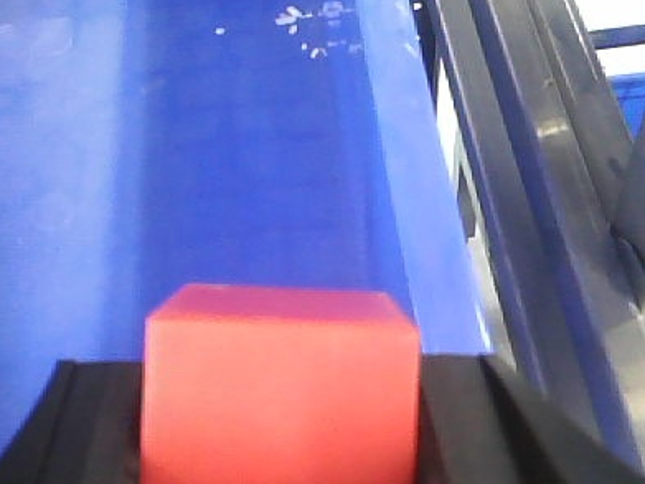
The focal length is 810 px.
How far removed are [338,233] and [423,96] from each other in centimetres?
18.1

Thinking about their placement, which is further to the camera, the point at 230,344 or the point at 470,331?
the point at 470,331

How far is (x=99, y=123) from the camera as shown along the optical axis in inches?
18.40

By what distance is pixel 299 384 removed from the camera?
0.098m

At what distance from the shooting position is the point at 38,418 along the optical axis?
0.316 feet

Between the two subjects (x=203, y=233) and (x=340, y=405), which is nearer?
(x=340, y=405)

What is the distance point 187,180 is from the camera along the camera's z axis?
17.42 inches

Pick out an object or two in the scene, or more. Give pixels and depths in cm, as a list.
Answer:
- dark-blue plastic crate (76, 119): 47.0 cm
- small bright-red matte cube (279, 460): 10.0 cm

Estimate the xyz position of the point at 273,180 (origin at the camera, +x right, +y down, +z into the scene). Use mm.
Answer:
(-27, -33, 440)

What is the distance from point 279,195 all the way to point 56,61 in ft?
0.582

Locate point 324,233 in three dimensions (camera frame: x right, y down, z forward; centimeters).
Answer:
(0.1, -0.4, 42.1)

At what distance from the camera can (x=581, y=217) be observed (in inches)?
15.91

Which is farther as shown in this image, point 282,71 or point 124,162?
point 282,71

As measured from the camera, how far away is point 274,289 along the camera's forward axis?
0.124 meters

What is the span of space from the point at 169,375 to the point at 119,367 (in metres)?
0.014

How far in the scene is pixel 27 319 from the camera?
15.76 inches

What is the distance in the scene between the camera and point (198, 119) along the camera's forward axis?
1.530 feet

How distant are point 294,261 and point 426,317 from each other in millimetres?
210
